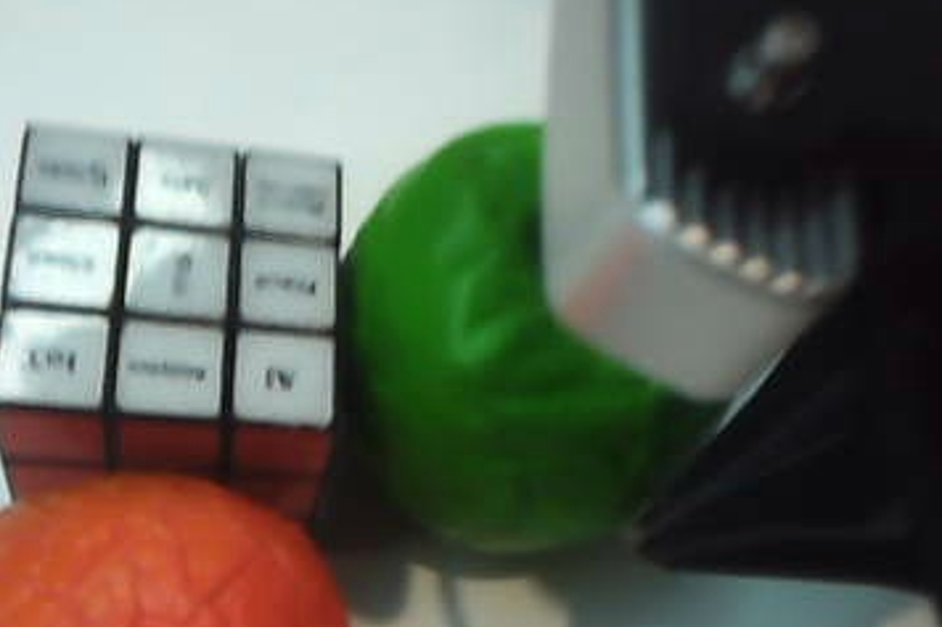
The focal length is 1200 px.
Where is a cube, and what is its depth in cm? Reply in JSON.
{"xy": [165, 342], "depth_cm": 20.0}
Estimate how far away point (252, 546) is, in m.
0.180
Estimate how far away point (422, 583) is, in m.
0.255
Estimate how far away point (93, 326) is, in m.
0.199
